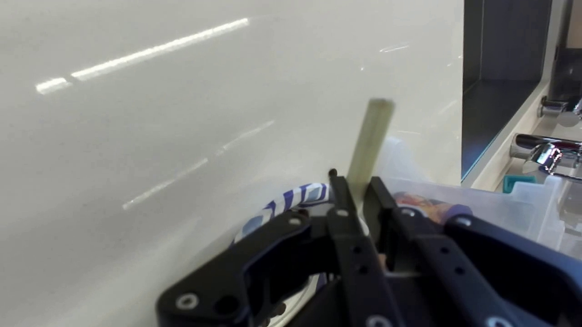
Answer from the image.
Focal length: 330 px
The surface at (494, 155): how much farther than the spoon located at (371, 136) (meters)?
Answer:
0.489 meters more distance.
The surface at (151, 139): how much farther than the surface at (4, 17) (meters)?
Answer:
0.047 meters more distance.
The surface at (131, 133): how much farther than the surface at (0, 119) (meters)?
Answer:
0.034 meters more distance.
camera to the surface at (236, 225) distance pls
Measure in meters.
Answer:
About 0.221 meters from the camera.
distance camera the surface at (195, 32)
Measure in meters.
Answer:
Approximately 0.174 meters.
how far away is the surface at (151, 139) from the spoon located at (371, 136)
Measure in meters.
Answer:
0.109 meters
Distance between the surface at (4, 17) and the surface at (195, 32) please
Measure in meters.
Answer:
The distance is about 0.077 meters.
